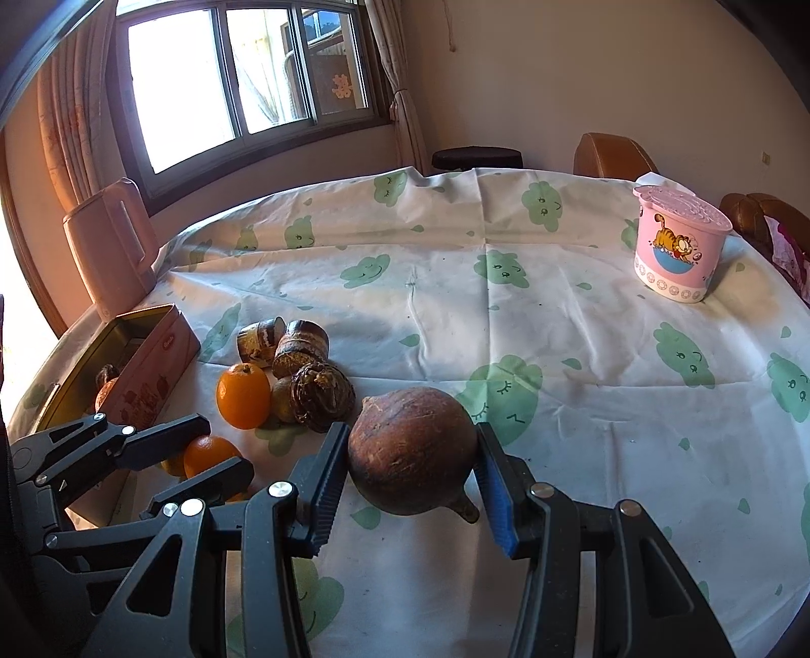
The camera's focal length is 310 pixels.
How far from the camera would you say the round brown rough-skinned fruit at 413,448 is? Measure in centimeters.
It's 8.8 centimeters away.
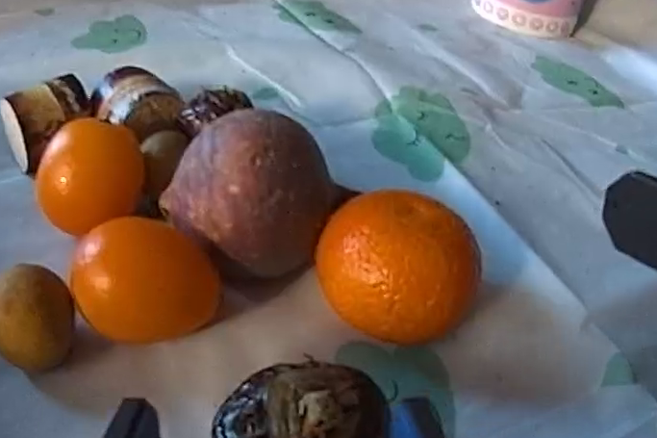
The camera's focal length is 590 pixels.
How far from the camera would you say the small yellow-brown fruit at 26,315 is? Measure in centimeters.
It's 13.9 centimeters away.
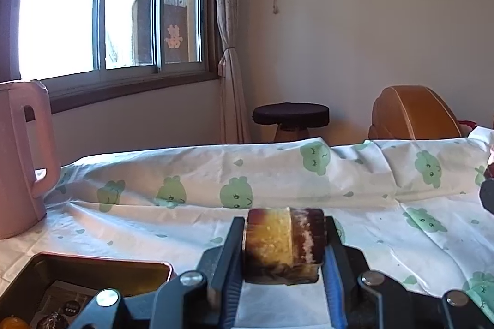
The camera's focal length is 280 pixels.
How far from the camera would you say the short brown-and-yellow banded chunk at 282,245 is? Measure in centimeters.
It's 9.6 centimeters away.
